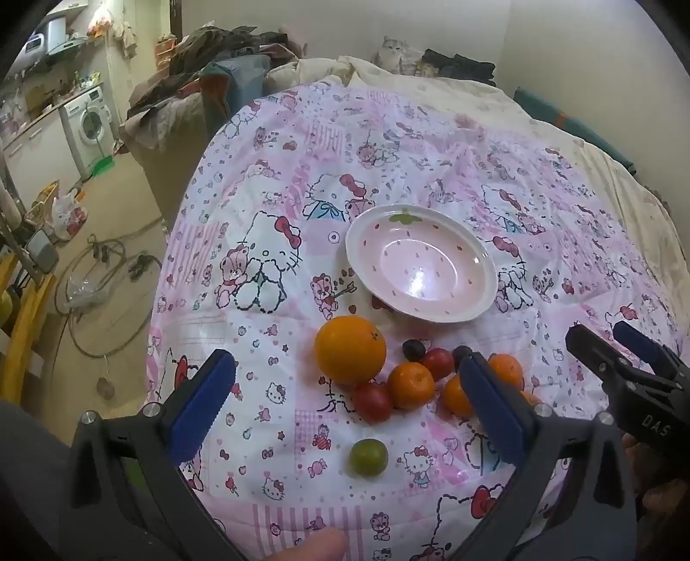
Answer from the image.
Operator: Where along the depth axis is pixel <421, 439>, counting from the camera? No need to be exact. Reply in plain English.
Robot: Somewhere near 8 in.
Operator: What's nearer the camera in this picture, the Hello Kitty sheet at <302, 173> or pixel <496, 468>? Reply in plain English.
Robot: It looks like pixel <496, 468> is nearer.
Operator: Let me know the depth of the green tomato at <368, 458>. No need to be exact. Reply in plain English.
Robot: Around 6 in.
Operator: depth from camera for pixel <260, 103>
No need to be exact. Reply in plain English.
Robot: I'd estimate 17 in.
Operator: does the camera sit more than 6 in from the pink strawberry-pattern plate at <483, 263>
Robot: Yes.
